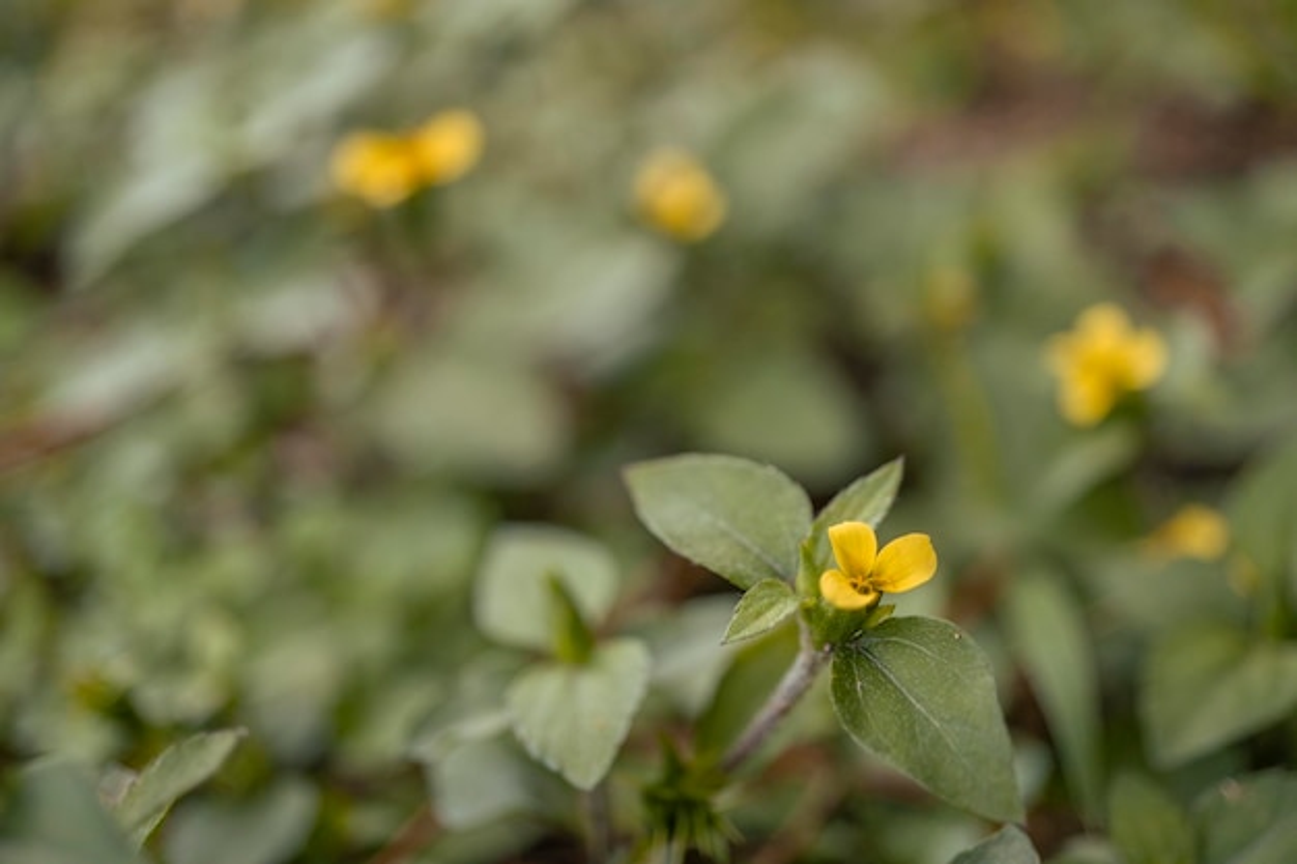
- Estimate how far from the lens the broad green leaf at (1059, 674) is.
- 274 millimetres.
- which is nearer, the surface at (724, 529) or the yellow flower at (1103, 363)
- The surface at (724, 529).
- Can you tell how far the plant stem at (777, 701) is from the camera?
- 223 millimetres.
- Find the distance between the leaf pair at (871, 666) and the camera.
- 207 millimetres.
